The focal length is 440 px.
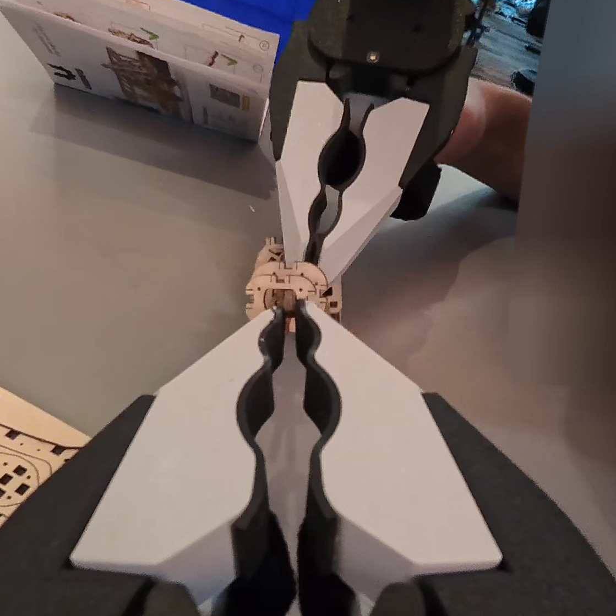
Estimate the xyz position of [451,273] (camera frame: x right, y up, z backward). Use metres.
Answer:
(0.104, 0.022, -0.335)

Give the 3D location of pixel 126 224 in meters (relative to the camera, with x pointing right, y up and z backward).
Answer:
(-0.110, 0.048, -0.270)

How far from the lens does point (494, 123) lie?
0.324m

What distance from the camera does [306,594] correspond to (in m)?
0.153

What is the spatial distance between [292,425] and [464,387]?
0.110m

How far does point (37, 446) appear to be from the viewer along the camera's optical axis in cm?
16.0

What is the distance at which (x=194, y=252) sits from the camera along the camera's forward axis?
0.270m

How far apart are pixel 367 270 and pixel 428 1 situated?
0.144 metres

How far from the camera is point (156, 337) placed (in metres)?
0.217

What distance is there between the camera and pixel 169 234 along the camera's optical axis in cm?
27.5

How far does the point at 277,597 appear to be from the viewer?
14.9cm

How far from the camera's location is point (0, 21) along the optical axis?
40.9 centimetres

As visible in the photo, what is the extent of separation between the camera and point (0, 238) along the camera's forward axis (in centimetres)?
23.3

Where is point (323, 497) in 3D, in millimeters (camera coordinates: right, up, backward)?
(3, -32, -71)
